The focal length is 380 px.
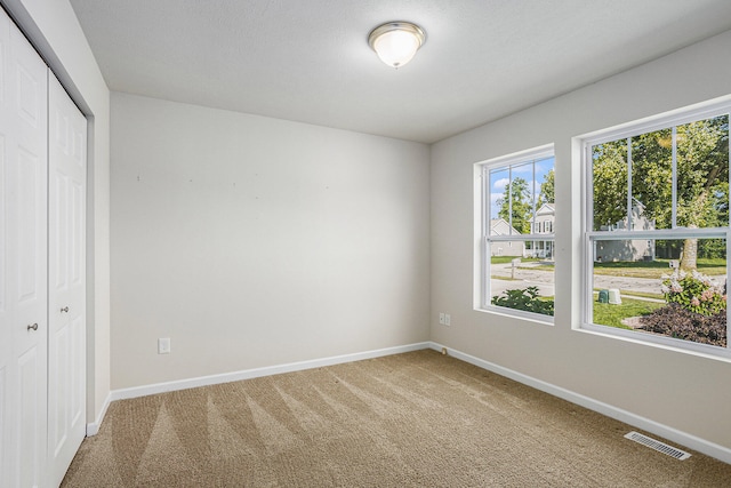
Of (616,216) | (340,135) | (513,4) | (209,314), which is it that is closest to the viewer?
(513,4)

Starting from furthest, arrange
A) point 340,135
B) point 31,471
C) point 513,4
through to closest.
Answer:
point 340,135 > point 513,4 > point 31,471

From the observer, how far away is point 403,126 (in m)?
4.11

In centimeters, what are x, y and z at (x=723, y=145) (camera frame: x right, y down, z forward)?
(227, -62, 244)

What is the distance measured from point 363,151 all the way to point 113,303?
2829 mm

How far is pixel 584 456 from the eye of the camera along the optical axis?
7.68ft

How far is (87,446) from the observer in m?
2.44

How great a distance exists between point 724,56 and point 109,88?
4.30 meters

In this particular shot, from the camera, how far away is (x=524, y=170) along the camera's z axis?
3799 millimetres

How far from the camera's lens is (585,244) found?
10.4ft

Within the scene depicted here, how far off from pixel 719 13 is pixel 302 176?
3242 millimetres

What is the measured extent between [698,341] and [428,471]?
1.97 metres

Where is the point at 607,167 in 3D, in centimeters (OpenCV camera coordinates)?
(193, -61, 307)

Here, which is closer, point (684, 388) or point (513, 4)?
point (513, 4)

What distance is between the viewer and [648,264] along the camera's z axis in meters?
2.81

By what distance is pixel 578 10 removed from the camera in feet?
6.88

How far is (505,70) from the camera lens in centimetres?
280

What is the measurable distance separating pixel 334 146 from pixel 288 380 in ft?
7.97

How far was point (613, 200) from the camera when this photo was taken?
3018 millimetres

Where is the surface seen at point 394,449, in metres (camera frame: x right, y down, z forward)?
(0.18, 1.31, 2.44)

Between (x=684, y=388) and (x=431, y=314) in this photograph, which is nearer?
(x=684, y=388)

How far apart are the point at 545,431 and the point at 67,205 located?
3.34 m
